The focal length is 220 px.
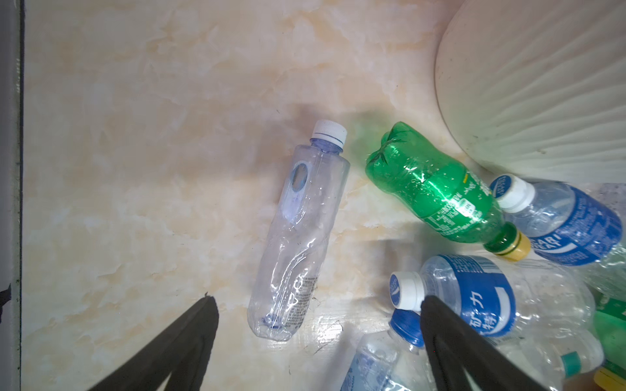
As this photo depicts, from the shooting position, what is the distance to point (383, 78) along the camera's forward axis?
245 mm

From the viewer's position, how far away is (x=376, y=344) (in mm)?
229

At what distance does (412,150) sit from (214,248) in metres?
0.212

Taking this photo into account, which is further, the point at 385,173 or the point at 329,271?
the point at 329,271

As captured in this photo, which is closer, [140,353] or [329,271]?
[140,353]

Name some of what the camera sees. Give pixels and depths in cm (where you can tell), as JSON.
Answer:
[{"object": "green bottle", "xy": [437, 199], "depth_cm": 18.4}, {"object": "clear white-capped bottle", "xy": [302, 233]}]

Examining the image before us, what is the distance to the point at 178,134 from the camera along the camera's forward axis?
0.231 metres

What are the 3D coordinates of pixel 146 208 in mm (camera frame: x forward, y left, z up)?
(225, 176, -21)

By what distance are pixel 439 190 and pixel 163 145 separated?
0.270 m

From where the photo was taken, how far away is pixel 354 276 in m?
0.233

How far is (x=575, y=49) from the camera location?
4.71 inches

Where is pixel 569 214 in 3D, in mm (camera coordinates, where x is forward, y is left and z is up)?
(184, -213, -22)

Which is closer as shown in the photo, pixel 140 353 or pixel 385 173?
pixel 140 353

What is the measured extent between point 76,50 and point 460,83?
392 mm

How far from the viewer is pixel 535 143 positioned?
0.561ft

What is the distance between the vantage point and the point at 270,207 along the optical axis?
0.762 ft

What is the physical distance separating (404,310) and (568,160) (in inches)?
6.71

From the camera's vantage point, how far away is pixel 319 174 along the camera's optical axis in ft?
0.654
